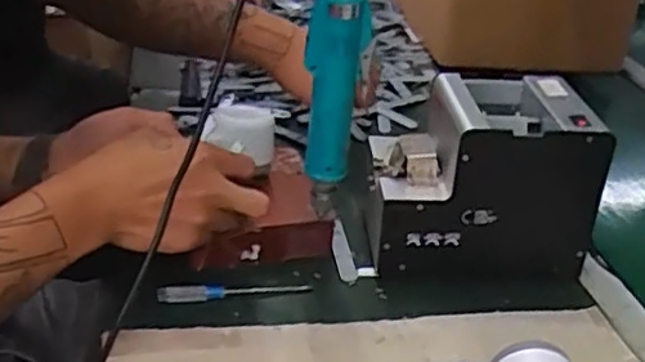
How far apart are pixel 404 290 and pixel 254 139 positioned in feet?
0.606

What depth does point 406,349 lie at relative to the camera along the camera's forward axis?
0.600m

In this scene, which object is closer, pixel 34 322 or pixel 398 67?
pixel 34 322

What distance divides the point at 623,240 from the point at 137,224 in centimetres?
137.1

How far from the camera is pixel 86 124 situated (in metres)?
0.681

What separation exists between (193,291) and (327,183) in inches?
5.54

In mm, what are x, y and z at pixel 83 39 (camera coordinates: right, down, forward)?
(-372, -220, 1201)

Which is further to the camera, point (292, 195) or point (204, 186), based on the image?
point (292, 195)

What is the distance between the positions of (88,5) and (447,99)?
1.320 ft

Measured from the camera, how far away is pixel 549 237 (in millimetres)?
665

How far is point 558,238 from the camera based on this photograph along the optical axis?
26.20 inches

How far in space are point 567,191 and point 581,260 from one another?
0.240 feet

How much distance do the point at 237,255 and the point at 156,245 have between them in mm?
111

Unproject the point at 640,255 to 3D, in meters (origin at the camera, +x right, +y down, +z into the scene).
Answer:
(0.669, 0.157, 1.643)

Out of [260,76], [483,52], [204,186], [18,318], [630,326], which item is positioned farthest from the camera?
[483,52]

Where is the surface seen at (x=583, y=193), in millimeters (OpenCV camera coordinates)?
(217, 11, 648)

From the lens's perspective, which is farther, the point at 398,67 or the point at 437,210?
the point at 398,67

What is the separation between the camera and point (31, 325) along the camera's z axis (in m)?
0.750

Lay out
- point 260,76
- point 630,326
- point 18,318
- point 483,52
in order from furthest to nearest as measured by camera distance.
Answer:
point 483,52 > point 260,76 > point 18,318 > point 630,326

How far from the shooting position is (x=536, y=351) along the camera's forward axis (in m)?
0.514

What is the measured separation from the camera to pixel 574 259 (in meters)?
0.675

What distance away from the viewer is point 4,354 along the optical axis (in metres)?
0.697

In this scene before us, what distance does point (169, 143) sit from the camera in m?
0.584
